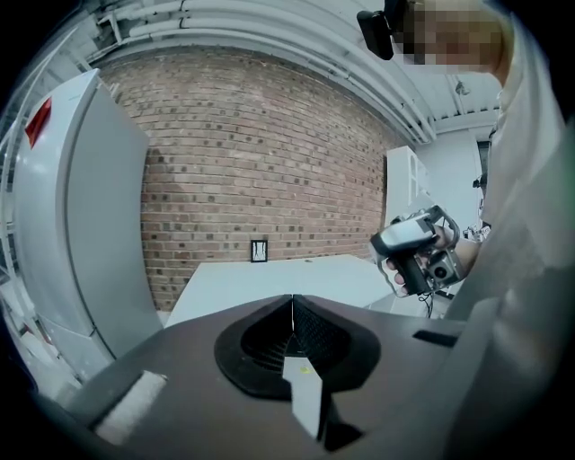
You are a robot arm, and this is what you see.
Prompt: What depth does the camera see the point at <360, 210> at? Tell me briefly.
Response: Depth: 126.5 cm.

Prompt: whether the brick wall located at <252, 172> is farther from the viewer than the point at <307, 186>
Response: no

